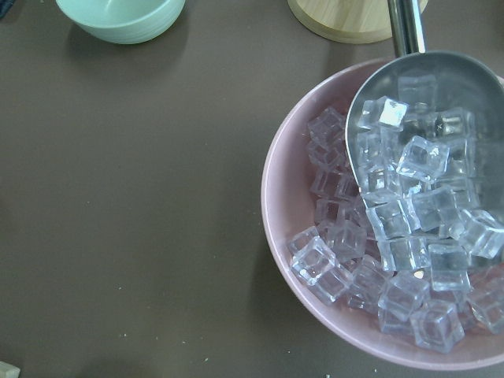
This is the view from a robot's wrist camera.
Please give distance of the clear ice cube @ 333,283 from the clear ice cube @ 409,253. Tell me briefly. Looks like 5.4 cm.
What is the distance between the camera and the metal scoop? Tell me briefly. Close to 23.3 cm.
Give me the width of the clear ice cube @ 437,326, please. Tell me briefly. Just about 2.9 cm.
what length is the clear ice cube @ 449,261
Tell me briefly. 2.9 cm, roughly.
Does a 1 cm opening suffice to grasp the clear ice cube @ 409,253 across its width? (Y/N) N
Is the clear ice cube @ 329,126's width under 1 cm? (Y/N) N
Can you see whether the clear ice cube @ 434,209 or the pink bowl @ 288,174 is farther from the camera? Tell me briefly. Looks like the pink bowl.
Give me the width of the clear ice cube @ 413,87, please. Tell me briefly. 2.7 cm wide.
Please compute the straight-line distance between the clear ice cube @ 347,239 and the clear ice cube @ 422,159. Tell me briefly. Straight line: 7.4 cm.
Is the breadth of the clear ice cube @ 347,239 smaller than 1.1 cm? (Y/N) N
